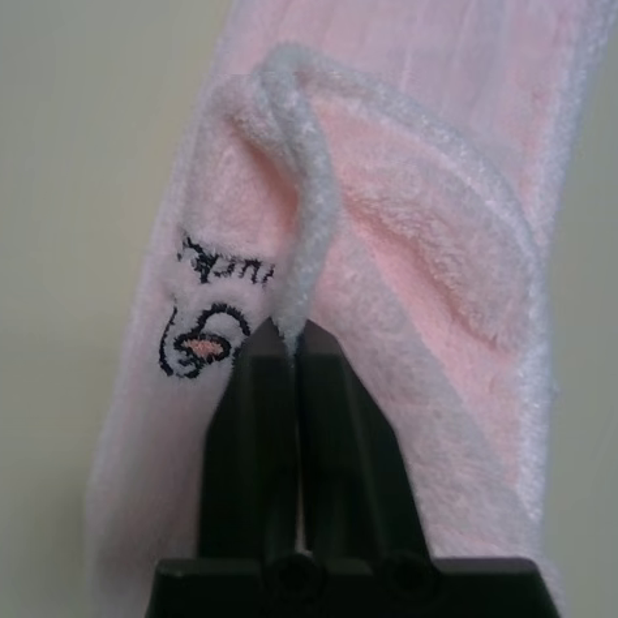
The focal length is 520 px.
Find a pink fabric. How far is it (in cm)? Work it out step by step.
Pixel: (370, 168)
Endpoints: (142, 274), (547, 329)
Size in pixels = sqrt((547 - 142)^2 + (329 - 274)^2) = 409 px
Real size: about 11.7 cm
Distance = focal length * real size / size in pixels = 520 * 11.7 / 409 = 14.9 cm
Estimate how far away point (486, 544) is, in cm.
12.6
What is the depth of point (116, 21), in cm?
16.1
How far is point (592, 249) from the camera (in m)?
0.168
